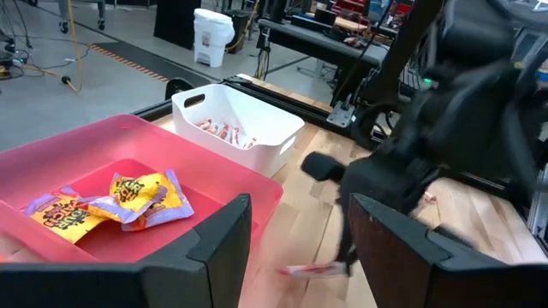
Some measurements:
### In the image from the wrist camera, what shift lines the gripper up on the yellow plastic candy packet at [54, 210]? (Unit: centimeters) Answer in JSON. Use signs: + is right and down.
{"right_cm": -24.4, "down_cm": 9.6}

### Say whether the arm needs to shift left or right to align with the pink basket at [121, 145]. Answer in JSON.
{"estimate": "left"}

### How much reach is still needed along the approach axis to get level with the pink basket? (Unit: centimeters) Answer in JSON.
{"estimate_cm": 27.8}

